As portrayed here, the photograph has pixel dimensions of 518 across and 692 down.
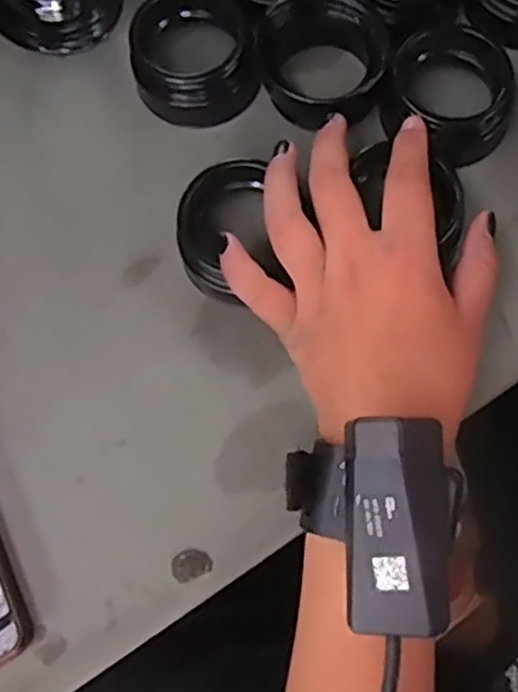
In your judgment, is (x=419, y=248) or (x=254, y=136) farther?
(x=254, y=136)

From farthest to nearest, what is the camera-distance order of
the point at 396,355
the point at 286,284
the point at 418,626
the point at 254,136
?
the point at 254,136, the point at 286,284, the point at 396,355, the point at 418,626

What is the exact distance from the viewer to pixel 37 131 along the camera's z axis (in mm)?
369

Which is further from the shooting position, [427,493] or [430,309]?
[430,309]

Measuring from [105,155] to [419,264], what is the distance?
17.8 cm

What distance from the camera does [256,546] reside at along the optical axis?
31.0 cm

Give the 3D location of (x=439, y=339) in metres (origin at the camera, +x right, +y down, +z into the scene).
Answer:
(0.072, -0.003, 0.276)

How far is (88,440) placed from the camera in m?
0.326

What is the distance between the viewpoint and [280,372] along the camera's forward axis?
0.322 m

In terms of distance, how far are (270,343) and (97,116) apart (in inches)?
5.94

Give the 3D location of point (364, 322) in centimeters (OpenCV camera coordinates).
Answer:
(4.2, -1.0, 28.0)

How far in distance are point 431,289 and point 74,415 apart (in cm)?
16.8

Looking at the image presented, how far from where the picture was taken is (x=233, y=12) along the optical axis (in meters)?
0.350

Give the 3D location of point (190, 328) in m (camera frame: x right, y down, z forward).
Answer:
(-0.031, -0.009, 0.337)

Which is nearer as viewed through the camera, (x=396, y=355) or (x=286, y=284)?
(x=396, y=355)

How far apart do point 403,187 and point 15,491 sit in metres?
0.210

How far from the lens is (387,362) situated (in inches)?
10.80

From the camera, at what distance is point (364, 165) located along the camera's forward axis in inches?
12.42

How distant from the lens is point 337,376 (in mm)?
283

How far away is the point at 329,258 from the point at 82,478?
0.144 m

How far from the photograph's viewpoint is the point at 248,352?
0.328 meters

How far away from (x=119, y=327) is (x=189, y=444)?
2.59 inches

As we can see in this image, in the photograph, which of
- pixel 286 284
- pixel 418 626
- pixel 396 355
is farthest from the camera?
pixel 286 284
